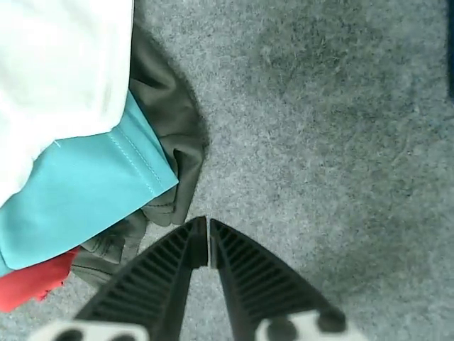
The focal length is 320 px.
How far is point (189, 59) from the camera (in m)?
0.219
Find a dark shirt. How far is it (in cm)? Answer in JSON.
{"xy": [171, 142], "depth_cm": 19.6}
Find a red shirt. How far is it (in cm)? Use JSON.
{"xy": [28, 288], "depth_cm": 18.0}
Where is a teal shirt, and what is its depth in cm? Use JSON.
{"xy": [79, 192], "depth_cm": 17.5}
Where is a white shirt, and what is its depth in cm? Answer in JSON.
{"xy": [57, 79], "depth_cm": 17.0}
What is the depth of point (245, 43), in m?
0.215
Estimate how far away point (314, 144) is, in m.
0.227
